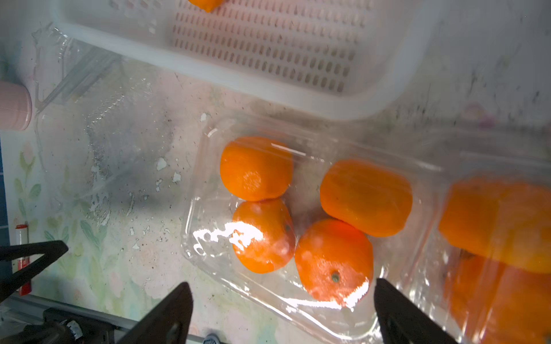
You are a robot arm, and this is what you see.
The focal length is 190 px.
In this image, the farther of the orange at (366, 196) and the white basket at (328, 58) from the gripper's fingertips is the white basket.
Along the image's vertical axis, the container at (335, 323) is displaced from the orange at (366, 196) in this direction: down.
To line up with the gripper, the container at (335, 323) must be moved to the left in this image.
